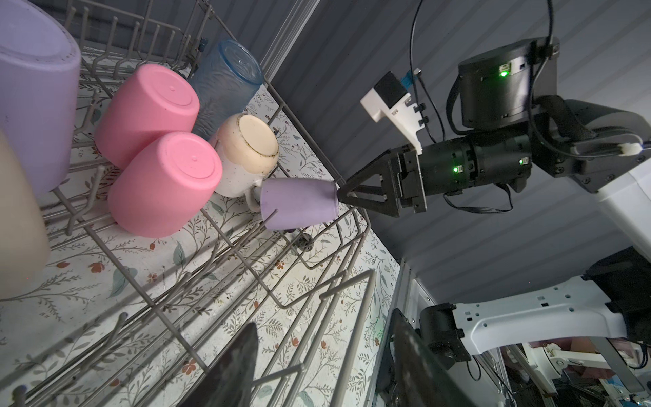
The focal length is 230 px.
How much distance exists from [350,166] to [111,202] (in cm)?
59.6

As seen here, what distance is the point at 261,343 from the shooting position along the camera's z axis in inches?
12.21

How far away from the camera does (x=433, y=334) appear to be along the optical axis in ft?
1.324

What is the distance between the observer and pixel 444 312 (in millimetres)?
423

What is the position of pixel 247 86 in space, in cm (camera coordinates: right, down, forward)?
(-10.4, -14.6, 30.3)

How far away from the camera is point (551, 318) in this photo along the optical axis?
1.108ft

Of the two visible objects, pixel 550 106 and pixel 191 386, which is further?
pixel 191 386

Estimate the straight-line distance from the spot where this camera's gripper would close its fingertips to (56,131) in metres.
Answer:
0.219

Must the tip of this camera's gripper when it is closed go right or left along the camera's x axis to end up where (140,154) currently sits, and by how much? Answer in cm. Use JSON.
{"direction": "left", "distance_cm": 17.0}

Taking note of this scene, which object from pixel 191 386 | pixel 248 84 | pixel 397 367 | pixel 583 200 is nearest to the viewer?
pixel 397 367

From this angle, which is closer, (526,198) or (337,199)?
(337,199)

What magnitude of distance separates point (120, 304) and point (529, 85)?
448 millimetres

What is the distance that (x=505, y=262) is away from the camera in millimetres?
625

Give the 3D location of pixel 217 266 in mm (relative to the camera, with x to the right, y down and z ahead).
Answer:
(-154, 83, 324)

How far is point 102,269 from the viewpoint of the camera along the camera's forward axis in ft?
0.787

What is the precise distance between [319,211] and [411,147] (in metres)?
0.140

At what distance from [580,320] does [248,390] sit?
1.529ft

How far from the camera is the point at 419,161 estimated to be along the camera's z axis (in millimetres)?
268

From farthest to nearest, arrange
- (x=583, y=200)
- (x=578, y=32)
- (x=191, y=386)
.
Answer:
(x=583, y=200) → (x=578, y=32) → (x=191, y=386)

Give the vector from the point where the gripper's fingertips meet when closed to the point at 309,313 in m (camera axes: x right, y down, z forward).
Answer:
(-0.026, 0.124, 0.293)

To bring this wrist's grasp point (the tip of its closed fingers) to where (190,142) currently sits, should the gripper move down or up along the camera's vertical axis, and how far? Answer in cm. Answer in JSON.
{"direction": "up", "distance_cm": 10.6}

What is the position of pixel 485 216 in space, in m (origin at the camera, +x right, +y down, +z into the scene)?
(0.428, 0.032, 0.613)

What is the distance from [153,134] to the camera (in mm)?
239

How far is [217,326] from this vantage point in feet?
0.937

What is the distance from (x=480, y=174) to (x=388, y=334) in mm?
384

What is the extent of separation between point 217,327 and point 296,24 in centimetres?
74.3

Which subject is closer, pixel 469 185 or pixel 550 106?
pixel 550 106
